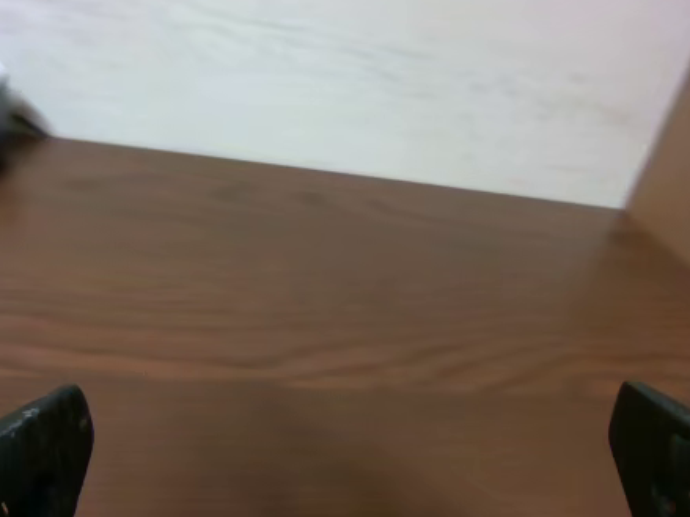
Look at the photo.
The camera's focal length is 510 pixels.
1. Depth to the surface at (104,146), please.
56.4 cm
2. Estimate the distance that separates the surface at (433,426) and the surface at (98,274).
26.4 cm
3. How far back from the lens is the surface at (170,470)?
26.1 cm
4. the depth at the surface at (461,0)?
54.6 cm
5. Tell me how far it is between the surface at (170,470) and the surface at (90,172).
35.8 cm
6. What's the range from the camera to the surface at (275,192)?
55.5 cm
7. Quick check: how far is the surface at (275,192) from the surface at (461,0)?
29.0 cm
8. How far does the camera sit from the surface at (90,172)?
51.0 cm
